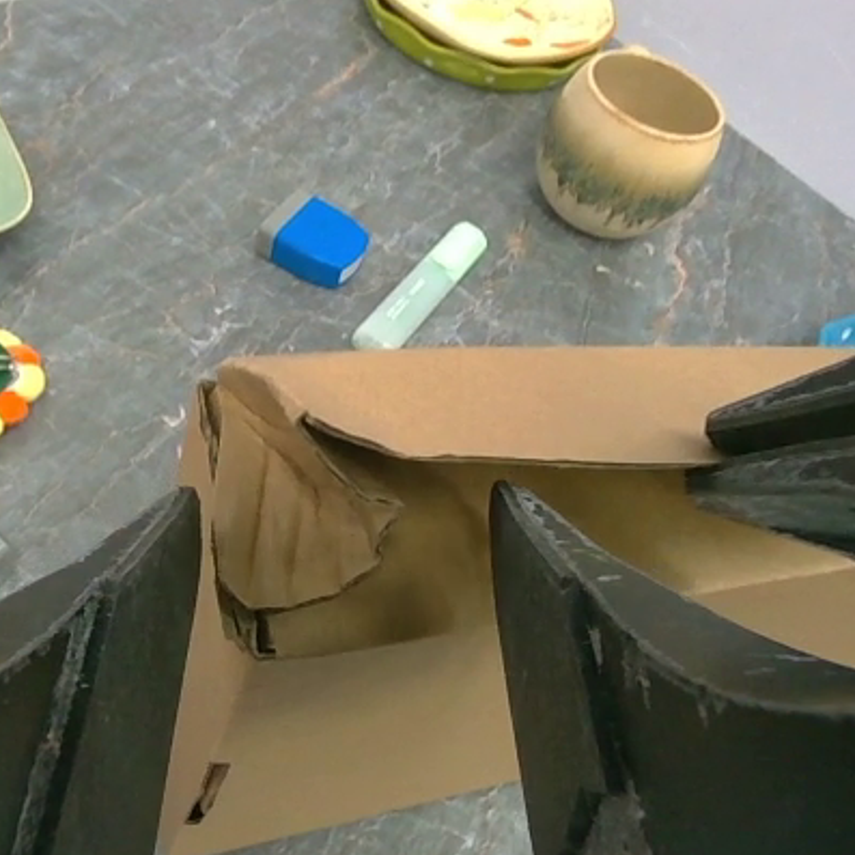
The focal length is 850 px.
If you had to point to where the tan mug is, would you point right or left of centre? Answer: right
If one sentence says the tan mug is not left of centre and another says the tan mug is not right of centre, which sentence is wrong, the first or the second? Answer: the second
